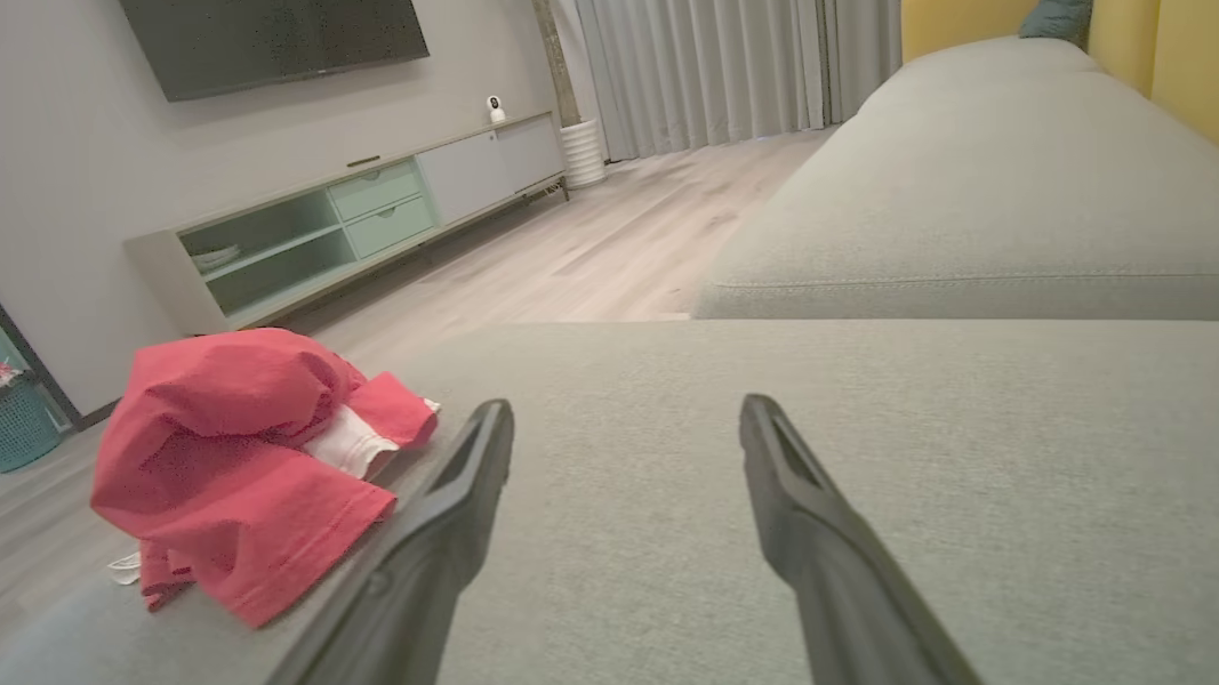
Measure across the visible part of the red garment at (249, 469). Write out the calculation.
Real span ~ 14.3 cm
Opposite edges: (198, 582), (308, 339)
Span in pixels = sqrt((308 - 198)**2 + (582 - 339)**2) = 267 px
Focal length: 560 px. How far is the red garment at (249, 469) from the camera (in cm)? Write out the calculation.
Depth = focal length * real span / span in pixels = 560 * 14.3 / 267 = 30.0 cm
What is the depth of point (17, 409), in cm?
169.1
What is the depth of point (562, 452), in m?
0.324
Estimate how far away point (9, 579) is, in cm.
113.1
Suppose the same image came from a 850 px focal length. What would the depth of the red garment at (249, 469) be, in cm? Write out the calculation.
Depth = focal length * real span / span in pixels = 850 * 14.3 / 267 = 45.5 cm
